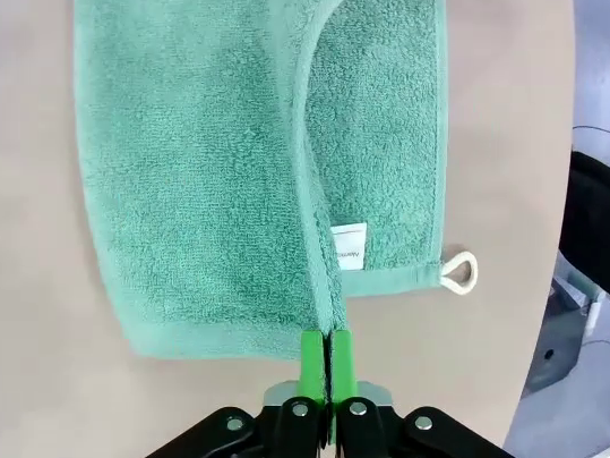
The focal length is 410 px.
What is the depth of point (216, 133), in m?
0.19
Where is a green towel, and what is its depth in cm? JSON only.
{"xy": [221, 174], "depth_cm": 20.1}
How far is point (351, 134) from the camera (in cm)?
20.5
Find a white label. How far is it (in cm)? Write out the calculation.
Location: (349, 236)
Opposite edges: (348, 225), (351, 269)
Apparent size = sqrt((351 - 348)^2 + (269 - 225)^2) = 44 px
Actual size: about 2.6 cm
Distance from the camera = focal length * actual size / apparent size = 410 * 2.6 / 44 = 24.2 cm
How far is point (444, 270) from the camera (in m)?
0.25
